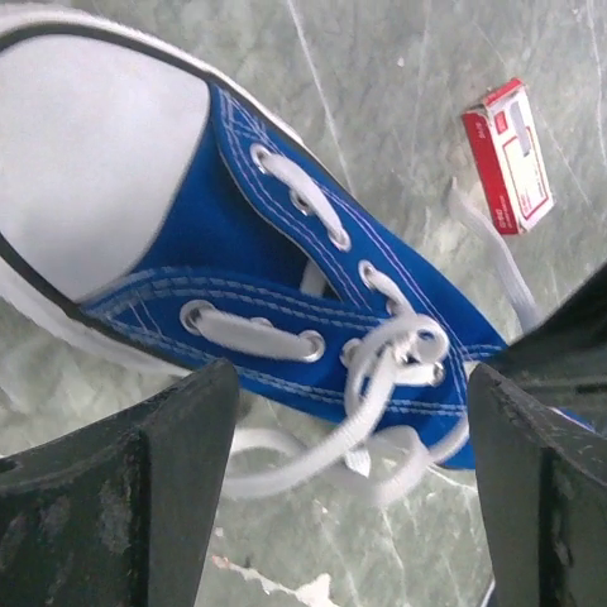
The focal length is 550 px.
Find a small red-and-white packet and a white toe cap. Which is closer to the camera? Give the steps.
Small red-and-white packet: at (508, 154), depth ≈ 27.6 cm
White toe cap: at (53, 165), depth ≈ 12.0 cm
Compare the depths: 12.0 < 27.6
Answer: white toe cap
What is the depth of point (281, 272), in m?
0.161
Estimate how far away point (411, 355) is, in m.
0.179
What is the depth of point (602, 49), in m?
0.358
